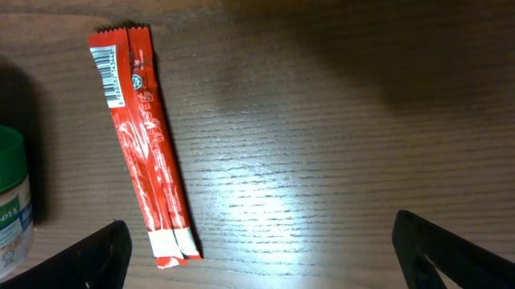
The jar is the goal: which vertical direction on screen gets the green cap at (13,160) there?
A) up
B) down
B) down
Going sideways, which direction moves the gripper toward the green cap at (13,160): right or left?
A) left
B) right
A) left
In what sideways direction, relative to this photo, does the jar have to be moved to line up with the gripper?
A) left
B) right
B) right
